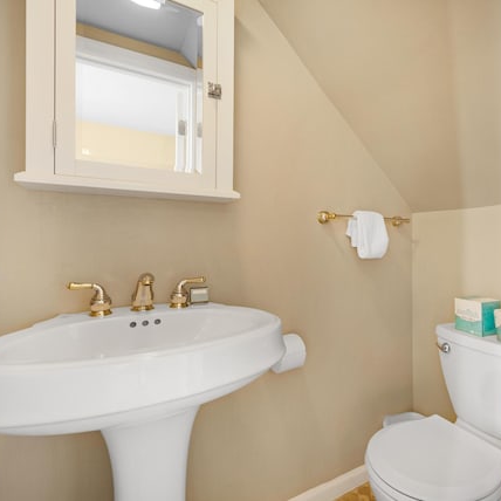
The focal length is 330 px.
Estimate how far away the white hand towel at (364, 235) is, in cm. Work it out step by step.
Edge pixels: (367, 210), (367, 259)
Physical span ≈ 21.6 cm
Apparent span = 259 − 210 = 49 px
Distance from the camera = focal length × physical span ÷ apparent span = 330 × 21.6 ÷ 49 = 145.5 cm
